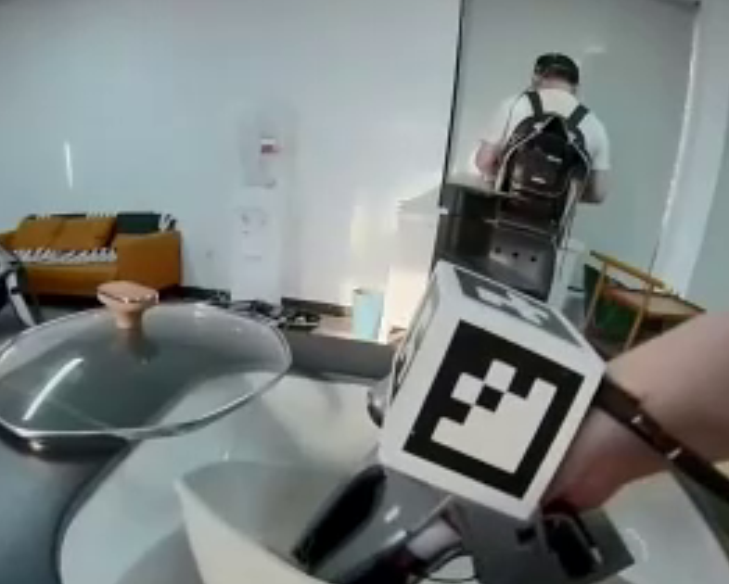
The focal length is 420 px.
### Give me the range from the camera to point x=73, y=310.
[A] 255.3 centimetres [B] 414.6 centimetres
A

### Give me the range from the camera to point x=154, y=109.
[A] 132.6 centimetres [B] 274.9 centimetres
B

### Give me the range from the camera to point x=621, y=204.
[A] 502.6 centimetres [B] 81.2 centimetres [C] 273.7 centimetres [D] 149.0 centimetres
C

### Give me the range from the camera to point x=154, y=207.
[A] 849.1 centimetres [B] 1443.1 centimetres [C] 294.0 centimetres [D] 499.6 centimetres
C

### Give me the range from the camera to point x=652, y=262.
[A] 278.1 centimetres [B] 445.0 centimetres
A

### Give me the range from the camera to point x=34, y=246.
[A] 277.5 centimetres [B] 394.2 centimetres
A

